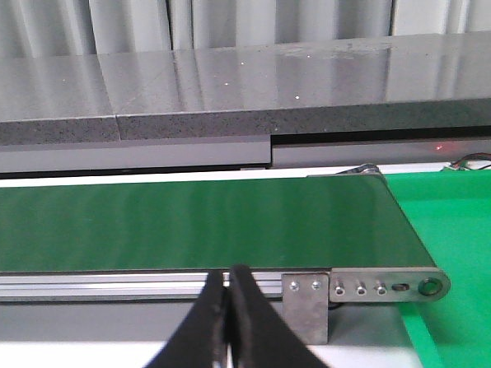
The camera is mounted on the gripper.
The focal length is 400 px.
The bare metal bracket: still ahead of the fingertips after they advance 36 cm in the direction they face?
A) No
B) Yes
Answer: A
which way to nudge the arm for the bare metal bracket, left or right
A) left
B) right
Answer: B
